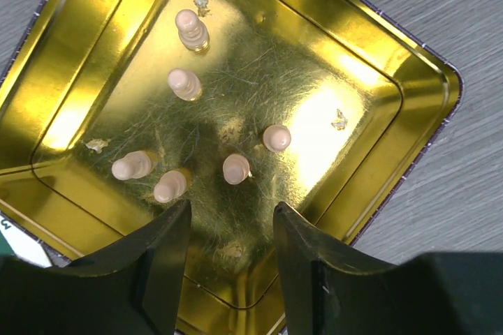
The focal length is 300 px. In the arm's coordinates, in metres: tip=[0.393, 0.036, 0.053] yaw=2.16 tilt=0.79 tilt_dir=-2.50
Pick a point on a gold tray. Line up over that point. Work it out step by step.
Gold tray: at (310, 66)
Spot straight below the gripper: (233, 195)
Offset right in the picture ~ 0.044 m
Offset up in the picture ~ 0.075 m
Picture right, in the arm's axes = (cos(yaw), sin(yaw)) = (cos(2.16), sin(2.16)) = (-0.556, 0.831)
Picture up, in the arm's axes = (-sin(yaw), cos(yaw)) = (-0.831, -0.556)
Move = offset right * picture right + offset up * picture up = 0.044 * (-0.556, 0.831) + 0.075 * (-0.831, -0.556) = (-0.087, -0.005) m
Target = tip + move = (0.393, 0.036) + (-0.087, -0.005) = (0.306, 0.031) m
Distance to move = sqrt((-0.087)**2 + (-0.005)**2) = 0.087 m
Lined up before moving (within 0.02 m)? 0.087 >= 0.02, so no
